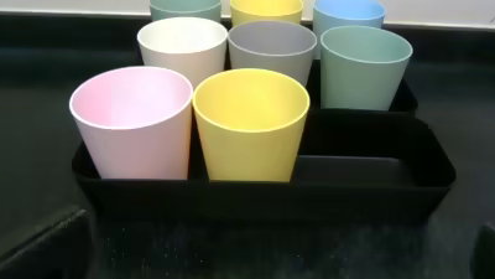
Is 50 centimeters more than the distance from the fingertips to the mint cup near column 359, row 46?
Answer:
Yes
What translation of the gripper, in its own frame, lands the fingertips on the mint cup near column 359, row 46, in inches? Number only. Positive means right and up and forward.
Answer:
(2.8, -1.3, 11.3)
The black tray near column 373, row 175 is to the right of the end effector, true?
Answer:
Yes
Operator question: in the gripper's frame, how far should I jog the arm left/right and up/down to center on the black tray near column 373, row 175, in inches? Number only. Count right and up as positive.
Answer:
(3.0, -4.5)
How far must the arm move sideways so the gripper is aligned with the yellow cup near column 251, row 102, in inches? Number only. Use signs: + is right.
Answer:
-0.8
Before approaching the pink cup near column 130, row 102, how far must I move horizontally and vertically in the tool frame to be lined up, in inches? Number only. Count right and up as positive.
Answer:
(-4.2, -1.8)
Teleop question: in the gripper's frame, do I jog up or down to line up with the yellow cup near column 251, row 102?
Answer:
down
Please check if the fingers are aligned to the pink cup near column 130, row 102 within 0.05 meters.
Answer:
No
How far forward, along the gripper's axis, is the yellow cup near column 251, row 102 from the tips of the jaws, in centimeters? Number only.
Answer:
19.5
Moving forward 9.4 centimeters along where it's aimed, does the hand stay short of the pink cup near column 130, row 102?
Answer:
Yes
